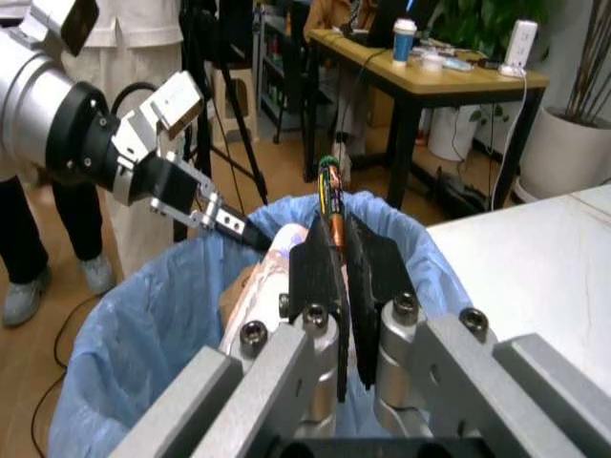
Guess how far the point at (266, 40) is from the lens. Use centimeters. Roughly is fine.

283

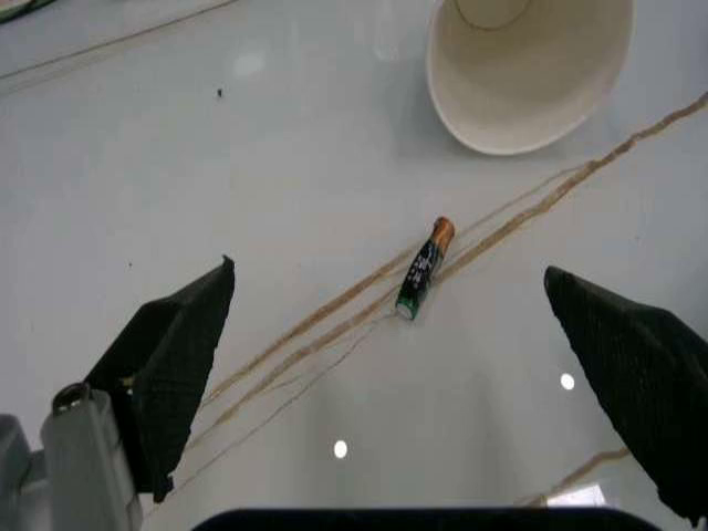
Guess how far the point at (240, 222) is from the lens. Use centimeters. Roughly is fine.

21

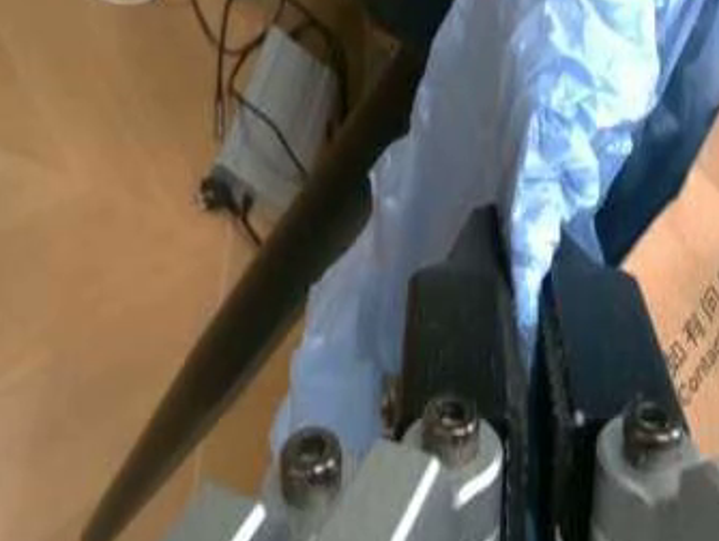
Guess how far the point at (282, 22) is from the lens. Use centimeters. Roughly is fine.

126

